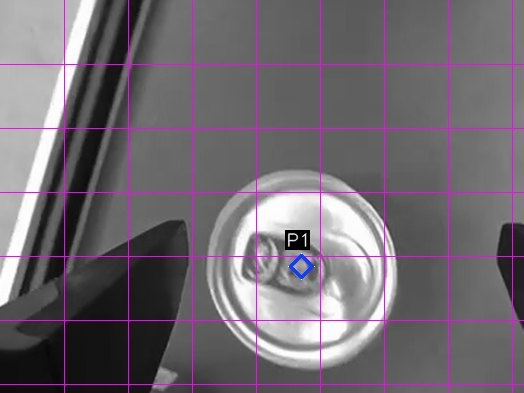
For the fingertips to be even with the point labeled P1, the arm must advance 0.010 meters.
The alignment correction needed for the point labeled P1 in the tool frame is 0.010 meters left and 0.013 meters down.
